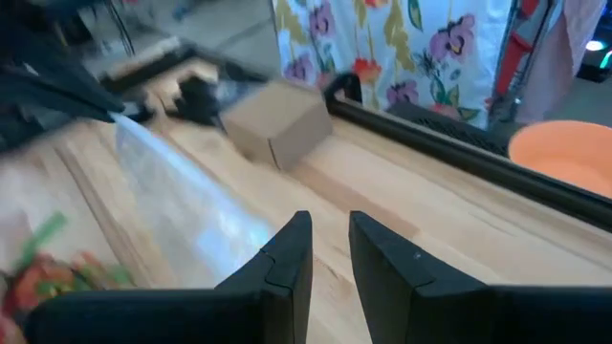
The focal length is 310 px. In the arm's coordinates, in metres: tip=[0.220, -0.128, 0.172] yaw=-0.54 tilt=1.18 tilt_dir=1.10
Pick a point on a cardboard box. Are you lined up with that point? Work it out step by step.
Cardboard box: at (278, 124)
Going straight down, the gripper lands: below the picture
Offset right in the picture ≈ -0.066 m
Offset up in the picture ≈ 0.259 m
Picture right, in the arm's axes = (cos(yaw), sin(yaw)) = (cos(-0.54), sin(-0.54)) = (0.858, -0.514)
Picture up, in the arm's axes = (-sin(yaw), cos(yaw)) = (0.514, 0.858)
Move = offset right · picture right + offset up · picture up = -0.066 · (0.858, -0.514) + 0.259 · (0.514, 0.858) = (0.076, 0.256) m
Target = tip + move = (0.220, -0.128) + (0.076, 0.256) = (0.296, 0.128) m
Distance to move = √(0.076² + 0.256²) = 0.267 m
Lined up (within 0.02 m)? 0.267 ≥ 0.02, so no
